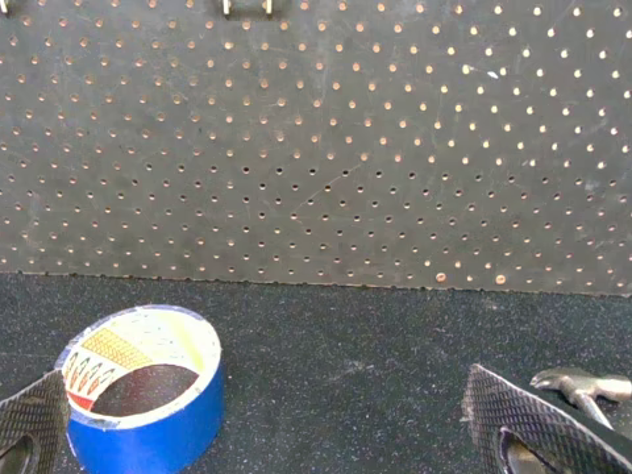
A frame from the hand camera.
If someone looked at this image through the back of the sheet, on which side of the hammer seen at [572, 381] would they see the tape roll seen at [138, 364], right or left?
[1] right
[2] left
[1]
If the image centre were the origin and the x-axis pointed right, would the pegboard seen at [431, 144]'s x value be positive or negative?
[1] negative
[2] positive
[2]
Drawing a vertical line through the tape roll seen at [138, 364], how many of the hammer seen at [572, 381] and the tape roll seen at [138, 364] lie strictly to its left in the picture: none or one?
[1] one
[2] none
[2]
